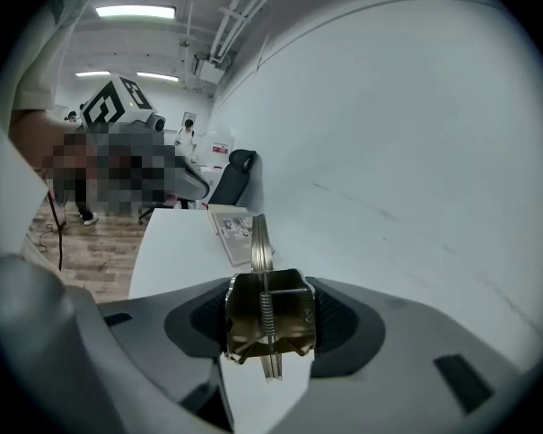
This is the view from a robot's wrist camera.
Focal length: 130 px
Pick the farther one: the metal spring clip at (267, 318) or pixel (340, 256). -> Pixel (340, 256).
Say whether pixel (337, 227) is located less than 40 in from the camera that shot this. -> Yes.
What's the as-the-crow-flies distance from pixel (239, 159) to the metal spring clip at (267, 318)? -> Approximately 40.6 in.
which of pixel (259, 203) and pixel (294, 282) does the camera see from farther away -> Pixel (259, 203).
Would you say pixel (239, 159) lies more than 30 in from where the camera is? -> Yes.
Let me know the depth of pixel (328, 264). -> Approximately 19.0 in.
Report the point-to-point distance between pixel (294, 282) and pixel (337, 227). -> Approximately 16.9 in.
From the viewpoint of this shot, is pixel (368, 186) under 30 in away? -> Yes.
